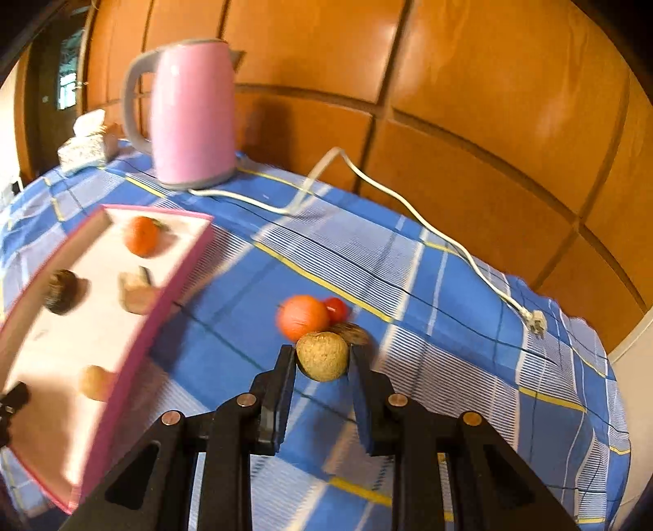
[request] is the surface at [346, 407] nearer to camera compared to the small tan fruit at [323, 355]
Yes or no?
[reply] No
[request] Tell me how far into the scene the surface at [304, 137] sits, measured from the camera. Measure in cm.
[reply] 39.8 centimeters
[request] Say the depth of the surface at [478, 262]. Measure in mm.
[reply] 357 millimeters
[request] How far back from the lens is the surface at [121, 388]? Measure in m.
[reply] 0.116 meters
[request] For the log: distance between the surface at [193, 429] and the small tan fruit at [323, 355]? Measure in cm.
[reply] 6.8 centimeters
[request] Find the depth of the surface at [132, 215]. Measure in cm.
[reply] 24.0 centimeters
